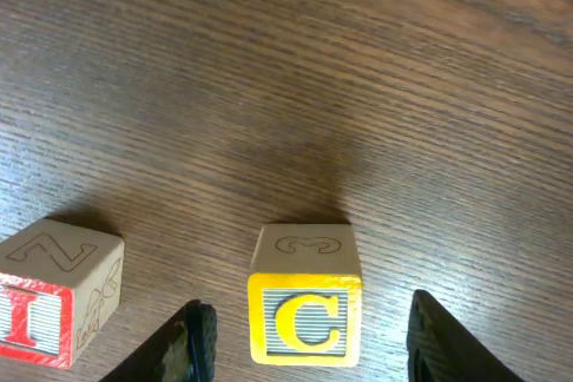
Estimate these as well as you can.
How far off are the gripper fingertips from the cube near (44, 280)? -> 69 mm
